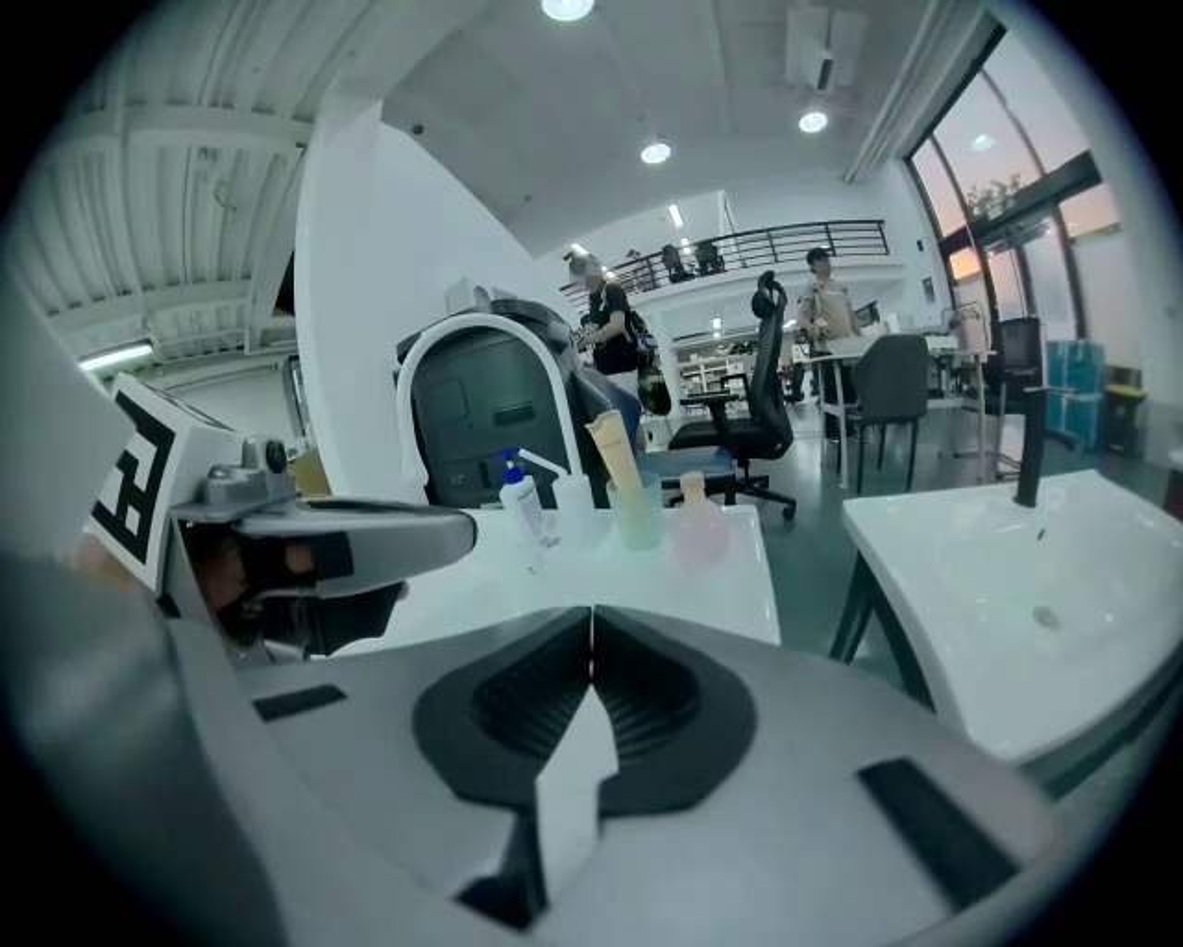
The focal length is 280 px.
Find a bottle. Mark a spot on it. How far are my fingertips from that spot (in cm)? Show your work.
Where the fingertips would meet: at (572, 602), depth ≈ 10.7 cm
Bottle: at (699, 528), depth ≈ 32.4 cm
Ahead = object depth - fingertip depth = 32.4 - 10.7 = 21.7 cm
Right of the fingertips ≈ 14.1 cm
Down from the fingertips ≈ 1.6 cm
Total distance = √(ahead² + right² + down²) = √(21.7² + 14.1² + 1.6²) = 25.9 cm
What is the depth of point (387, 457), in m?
0.747
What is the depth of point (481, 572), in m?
0.461
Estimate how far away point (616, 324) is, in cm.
153.2
